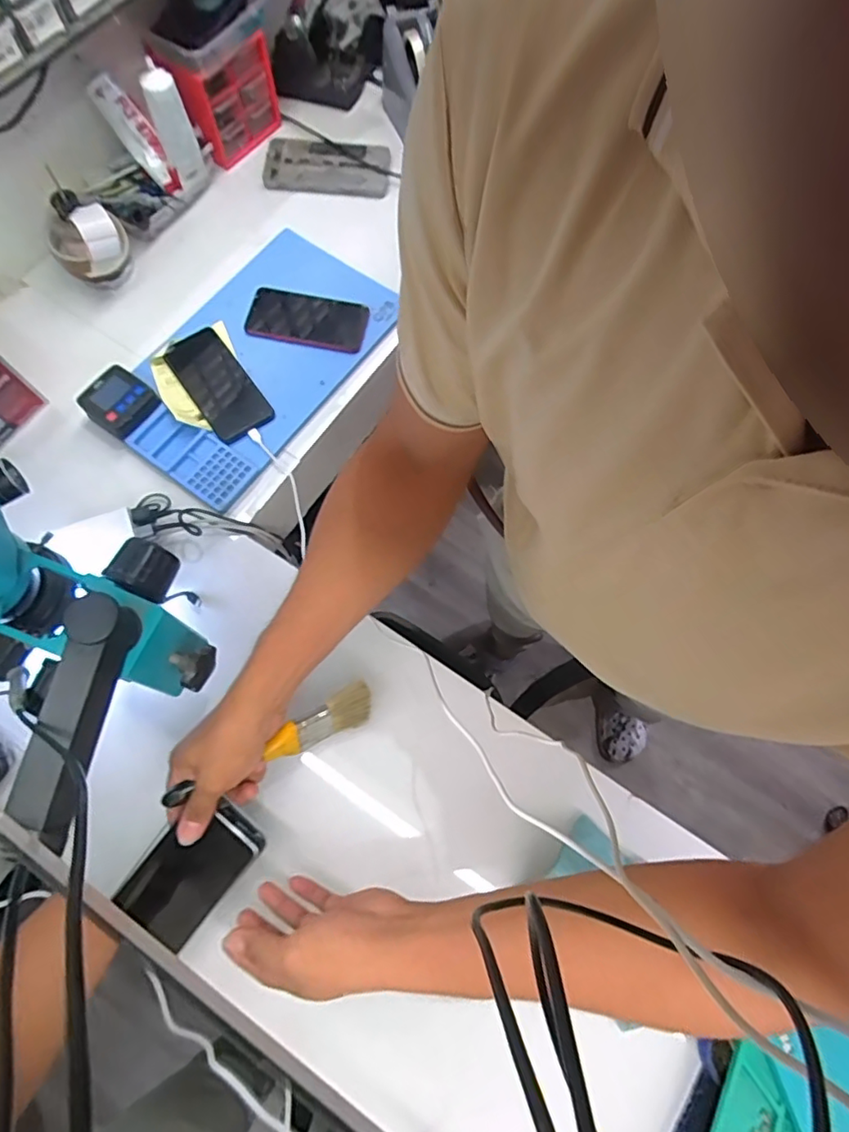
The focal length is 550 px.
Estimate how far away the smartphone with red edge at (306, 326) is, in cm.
72.9
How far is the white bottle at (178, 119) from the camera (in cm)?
71.0
